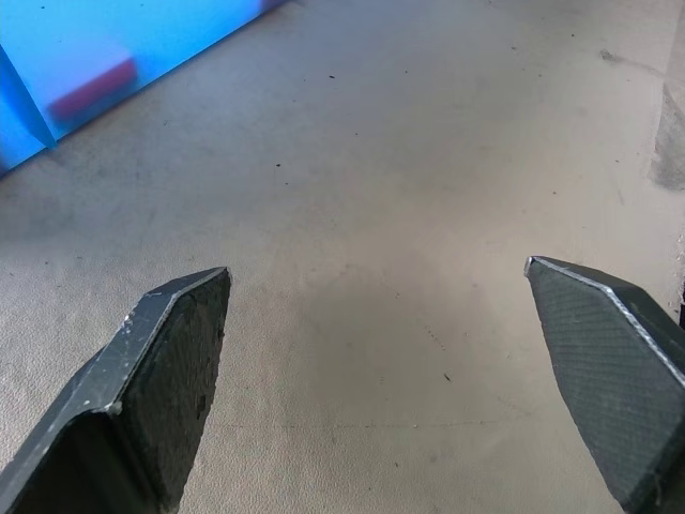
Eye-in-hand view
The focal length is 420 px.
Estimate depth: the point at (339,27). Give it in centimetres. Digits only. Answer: 17.6
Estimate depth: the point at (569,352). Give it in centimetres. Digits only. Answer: 8.3
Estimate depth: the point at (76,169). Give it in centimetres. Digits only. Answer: 12.2
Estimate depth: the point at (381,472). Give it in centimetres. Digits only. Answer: 9.7
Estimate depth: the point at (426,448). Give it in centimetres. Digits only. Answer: 10.2
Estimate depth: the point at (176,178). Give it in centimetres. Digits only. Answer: 12.6
